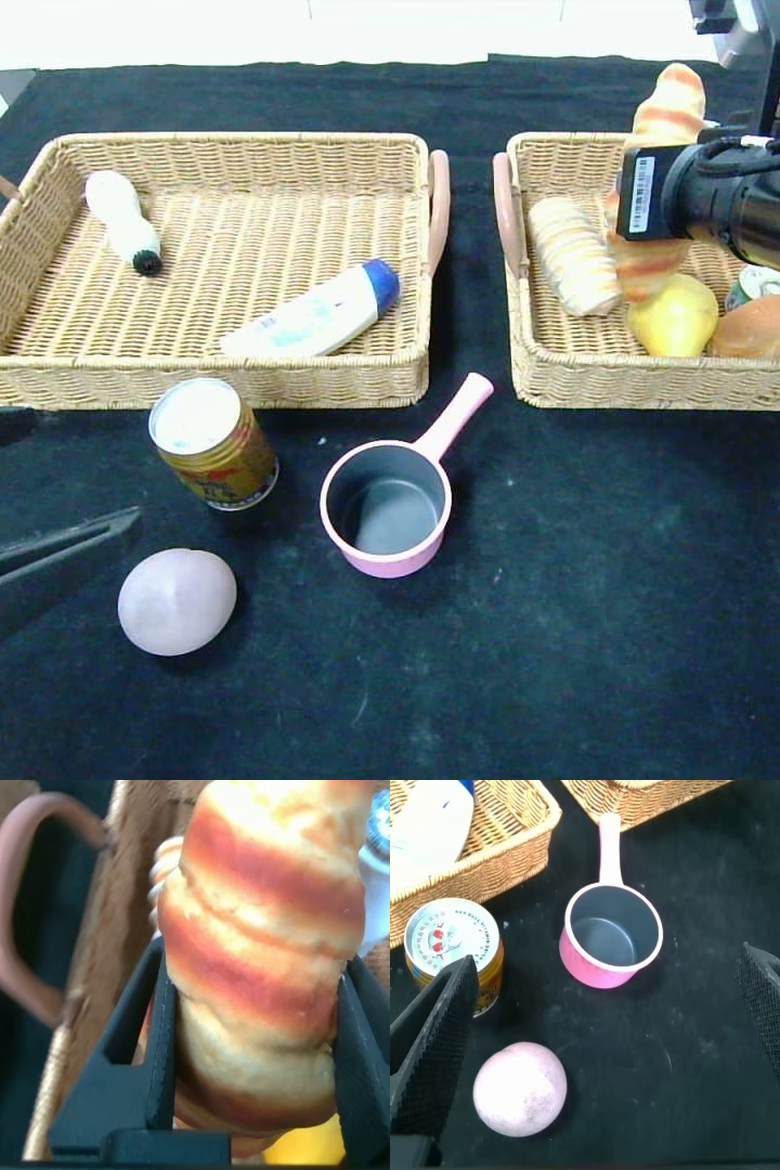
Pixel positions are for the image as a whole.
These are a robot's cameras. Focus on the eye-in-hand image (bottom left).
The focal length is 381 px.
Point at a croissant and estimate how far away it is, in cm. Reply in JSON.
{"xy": [269, 924], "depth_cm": 8.4}
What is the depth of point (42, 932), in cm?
28.4
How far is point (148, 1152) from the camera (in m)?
0.060
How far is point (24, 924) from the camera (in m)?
0.285
